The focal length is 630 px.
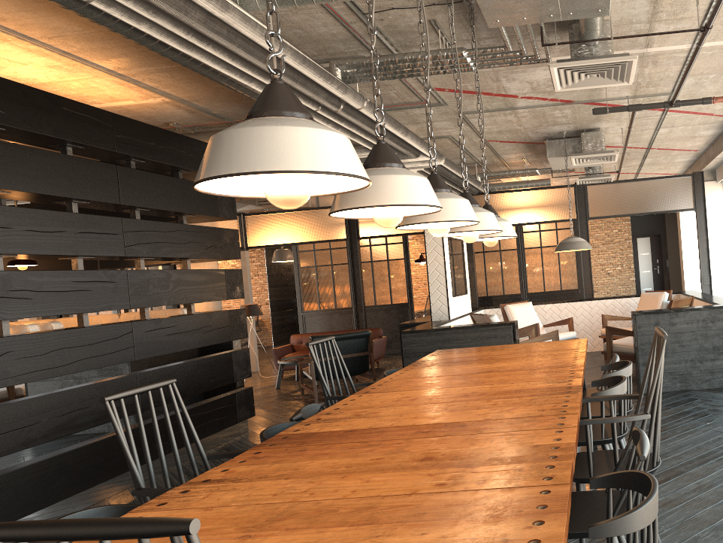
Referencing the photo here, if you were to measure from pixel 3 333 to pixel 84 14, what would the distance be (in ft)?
6.58

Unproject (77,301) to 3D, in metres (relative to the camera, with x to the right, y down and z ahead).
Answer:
(-1.78, 0.20, 4.96)

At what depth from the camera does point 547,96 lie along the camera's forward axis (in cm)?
618

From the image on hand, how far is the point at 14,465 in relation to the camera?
14.8 feet

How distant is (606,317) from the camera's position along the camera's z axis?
326 inches

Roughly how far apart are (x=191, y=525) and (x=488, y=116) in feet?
21.6

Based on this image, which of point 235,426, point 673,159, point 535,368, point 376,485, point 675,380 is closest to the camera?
point 376,485

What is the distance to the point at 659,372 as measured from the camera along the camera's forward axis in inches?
90.6

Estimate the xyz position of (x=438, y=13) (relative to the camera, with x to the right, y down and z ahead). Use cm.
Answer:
(50, -173, 429)

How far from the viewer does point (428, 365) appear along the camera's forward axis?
4034 millimetres

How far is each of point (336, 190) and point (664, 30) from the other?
394 cm

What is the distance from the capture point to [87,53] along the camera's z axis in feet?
17.1

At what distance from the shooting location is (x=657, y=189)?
31.1ft

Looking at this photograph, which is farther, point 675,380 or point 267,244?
point 267,244

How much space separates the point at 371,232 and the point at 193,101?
511cm

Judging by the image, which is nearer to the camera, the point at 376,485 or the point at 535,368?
the point at 376,485

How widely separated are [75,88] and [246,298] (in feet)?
20.4

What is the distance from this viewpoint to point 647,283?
16.1 metres

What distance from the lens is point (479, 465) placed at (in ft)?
5.73

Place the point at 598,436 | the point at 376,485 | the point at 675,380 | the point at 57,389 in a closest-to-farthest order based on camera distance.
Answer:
the point at 376,485, the point at 598,436, the point at 57,389, the point at 675,380

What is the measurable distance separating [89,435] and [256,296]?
1237cm

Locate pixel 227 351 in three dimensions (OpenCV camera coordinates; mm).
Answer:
(-1178, 755, 6551)

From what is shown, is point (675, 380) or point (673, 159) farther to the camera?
point (673, 159)
